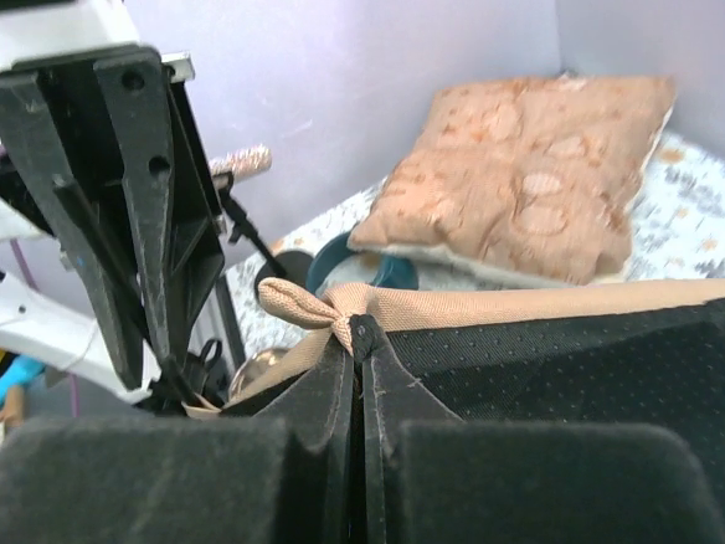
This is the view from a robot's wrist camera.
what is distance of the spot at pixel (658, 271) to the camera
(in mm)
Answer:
The spot at pixel (658, 271) sits about 576 millimeters away.
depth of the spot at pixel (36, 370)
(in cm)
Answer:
Depth: 88 centimeters.
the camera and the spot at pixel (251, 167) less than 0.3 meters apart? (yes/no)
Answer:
No.
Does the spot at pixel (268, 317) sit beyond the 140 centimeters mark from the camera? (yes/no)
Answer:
No.
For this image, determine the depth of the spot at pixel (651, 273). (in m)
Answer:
It's roughly 0.58 meters from the lens.
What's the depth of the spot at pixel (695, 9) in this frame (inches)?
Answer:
Its depth is about 23 inches.
